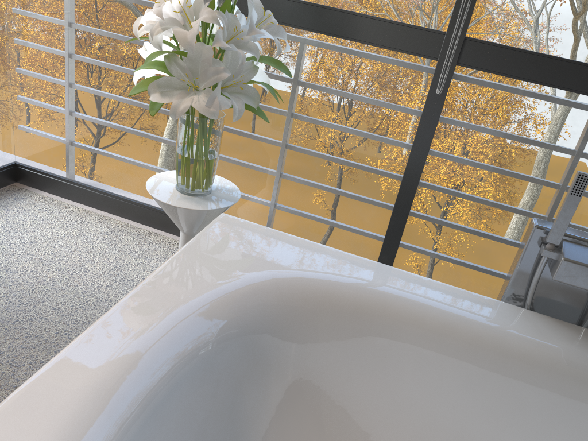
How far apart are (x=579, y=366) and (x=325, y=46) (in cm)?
454

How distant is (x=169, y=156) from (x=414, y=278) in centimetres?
1426

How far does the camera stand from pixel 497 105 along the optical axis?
101 feet

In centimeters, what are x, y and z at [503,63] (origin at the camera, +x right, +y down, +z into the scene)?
(68, -50, 166)

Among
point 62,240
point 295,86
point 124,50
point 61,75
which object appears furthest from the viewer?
point 61,75

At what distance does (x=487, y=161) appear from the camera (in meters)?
29.2

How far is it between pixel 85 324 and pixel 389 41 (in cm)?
140

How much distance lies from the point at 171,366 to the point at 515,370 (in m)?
0.79

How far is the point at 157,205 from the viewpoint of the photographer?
239 inches

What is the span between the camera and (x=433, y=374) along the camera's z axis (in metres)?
1.23

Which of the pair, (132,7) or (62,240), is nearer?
(62,240)

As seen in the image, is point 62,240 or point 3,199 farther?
point 3,199

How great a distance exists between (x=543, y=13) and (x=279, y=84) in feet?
5.74

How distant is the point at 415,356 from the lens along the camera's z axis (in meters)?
1.24

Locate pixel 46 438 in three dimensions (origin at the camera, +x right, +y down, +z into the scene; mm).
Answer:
(-362, 326, 745)

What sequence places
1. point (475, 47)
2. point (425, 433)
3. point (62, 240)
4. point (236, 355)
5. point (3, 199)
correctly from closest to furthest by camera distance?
point (236, 355)
point (425, 433)
point (475, 47)
point (62, 240)
point (3, 199)

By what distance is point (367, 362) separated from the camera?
1.26m

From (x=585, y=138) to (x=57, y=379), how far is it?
470 cm

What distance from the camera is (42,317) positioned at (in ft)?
5.54

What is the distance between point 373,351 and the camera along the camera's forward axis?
4.11 ft

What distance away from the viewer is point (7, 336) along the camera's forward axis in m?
1.59

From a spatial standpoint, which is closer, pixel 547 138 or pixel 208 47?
pixel 208 47

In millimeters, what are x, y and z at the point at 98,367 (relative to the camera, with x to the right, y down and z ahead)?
(-339, 264, 882)
